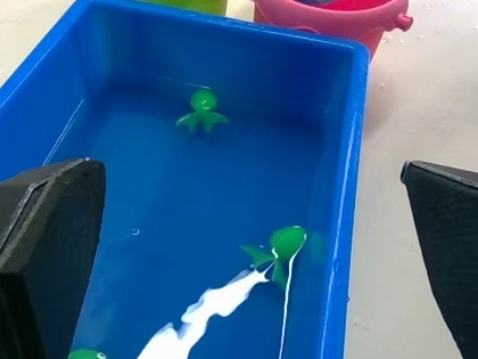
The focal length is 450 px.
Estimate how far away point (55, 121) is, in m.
0.29
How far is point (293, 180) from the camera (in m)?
0.30
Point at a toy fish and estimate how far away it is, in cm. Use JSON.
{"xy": [203, 102], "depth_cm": 31.9}
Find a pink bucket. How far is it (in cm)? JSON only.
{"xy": [382, 13], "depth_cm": 29.8}
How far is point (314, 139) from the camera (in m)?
0.32
